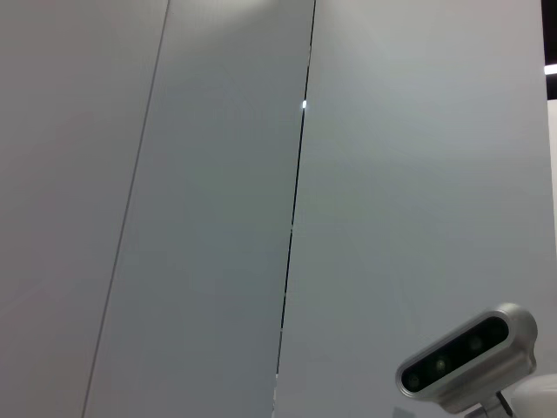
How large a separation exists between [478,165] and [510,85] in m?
0.14

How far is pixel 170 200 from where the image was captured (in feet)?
2.07

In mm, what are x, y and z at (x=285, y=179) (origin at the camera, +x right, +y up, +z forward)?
(22, 55, 928)

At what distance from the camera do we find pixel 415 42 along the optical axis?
953 millimetres

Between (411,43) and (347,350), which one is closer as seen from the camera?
(347,350)

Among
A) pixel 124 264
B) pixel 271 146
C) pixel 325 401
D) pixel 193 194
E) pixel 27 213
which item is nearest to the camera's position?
pixel 27 213

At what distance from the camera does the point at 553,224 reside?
0.76 m

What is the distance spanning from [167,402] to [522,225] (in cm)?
54.5

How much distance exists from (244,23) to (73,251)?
48.9 cm

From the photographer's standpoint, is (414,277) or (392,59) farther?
(392,59)

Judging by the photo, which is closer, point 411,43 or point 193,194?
point 193,194

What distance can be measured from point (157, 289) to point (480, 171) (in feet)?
1.72

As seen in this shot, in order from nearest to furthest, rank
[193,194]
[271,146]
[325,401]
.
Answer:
[193,194], [325,401], [271,146]

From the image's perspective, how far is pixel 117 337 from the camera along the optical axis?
542mm

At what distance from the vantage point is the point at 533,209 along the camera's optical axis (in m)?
0.78

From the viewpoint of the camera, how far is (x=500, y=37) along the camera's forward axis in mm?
884

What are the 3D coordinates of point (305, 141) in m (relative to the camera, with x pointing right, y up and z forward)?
(0.060, 0.130, 0.983)

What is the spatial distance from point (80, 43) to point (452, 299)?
593 millimetres

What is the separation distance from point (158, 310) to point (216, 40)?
0.39 metres

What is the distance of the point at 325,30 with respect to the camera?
1060 millimetres

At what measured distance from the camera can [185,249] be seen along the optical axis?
65.5cm

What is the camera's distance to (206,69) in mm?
724

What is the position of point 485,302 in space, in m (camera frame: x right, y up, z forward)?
(0.301, -0.130, 0.758)
